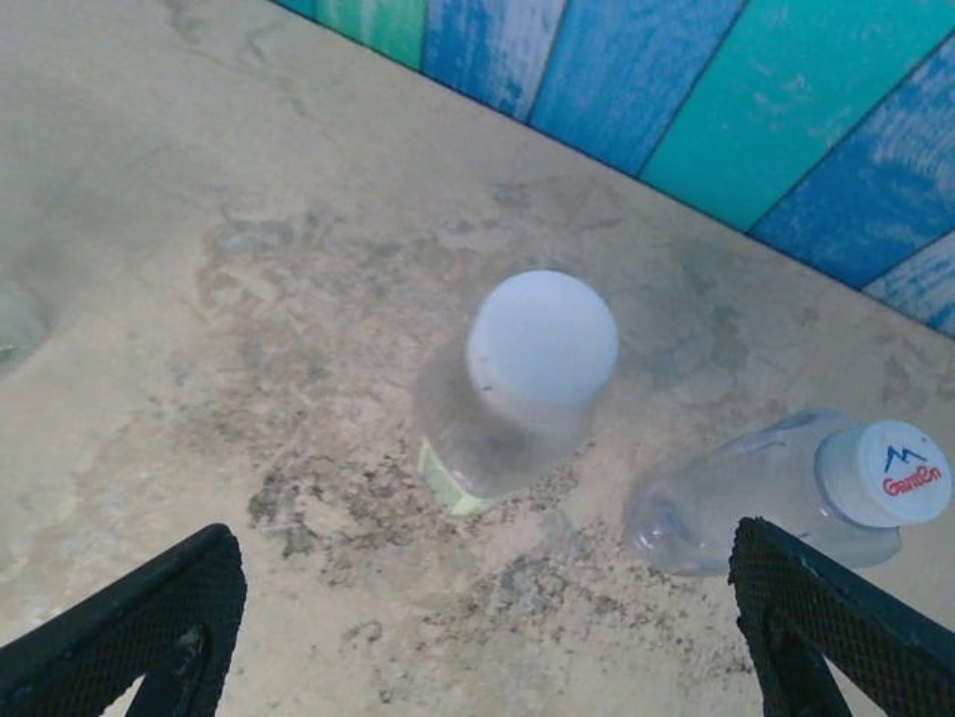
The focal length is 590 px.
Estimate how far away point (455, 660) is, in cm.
30.7
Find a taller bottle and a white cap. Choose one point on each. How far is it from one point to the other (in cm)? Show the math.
Taller bottle: pixel (505, 395), depth ≈ 15.5 cm
White cap: pixel (884, 471), depth ≈ 17.7 cm
Offset across the image ≈ 12.0 cm
Depth offset = 17.7 - 15.5 = 2.2 cm
Total distance = √(offset across the image² + depth offset²) = √(12.0² + 2.2²) = 12.2 cm
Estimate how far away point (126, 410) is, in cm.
32.7
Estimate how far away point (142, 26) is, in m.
0.419
